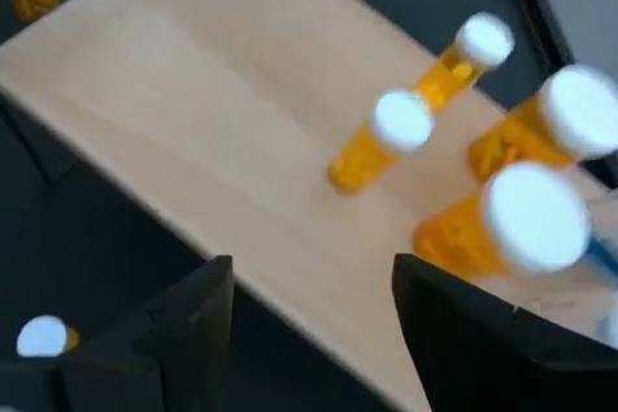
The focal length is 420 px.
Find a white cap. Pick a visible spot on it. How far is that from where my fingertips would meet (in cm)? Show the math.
Where the fingertips would meet: pixel (312, 270), depth ~ 10.9 cm
White cap: pixel (536, 217), depth ~ 16.7 cm
Forward = object depth - fingertip depth = 16.7 - 10.9 = 5.8 cm
Right of the fingertips ~ 9.5 cm
Down from the fingertips ~ -1.1 cm
Distance = sqrt(forward**2 + right**2 + down**2) = sqrt(5.8**2 + 9.5**2 + (-1.1)**2) = 11.2 cm
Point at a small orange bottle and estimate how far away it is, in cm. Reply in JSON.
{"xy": [395, 131], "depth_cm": 17.1}
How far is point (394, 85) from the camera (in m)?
0.261
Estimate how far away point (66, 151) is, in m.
0.346
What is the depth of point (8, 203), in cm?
32.3
